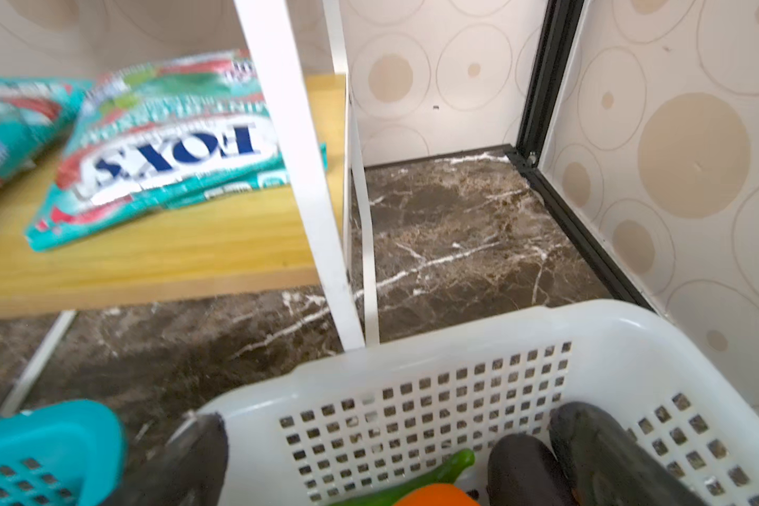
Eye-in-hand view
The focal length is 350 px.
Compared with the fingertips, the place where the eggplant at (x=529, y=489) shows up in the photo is lower.
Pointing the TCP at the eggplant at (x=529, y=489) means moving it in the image down.
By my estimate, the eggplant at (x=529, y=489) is 19.0cm from the camera.
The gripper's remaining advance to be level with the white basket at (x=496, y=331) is 8.4cm.
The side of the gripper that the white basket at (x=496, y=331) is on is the right.
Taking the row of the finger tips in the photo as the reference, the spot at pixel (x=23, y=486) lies below it.
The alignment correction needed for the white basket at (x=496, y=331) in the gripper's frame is 5.4cm to the right and 4.4cm down.
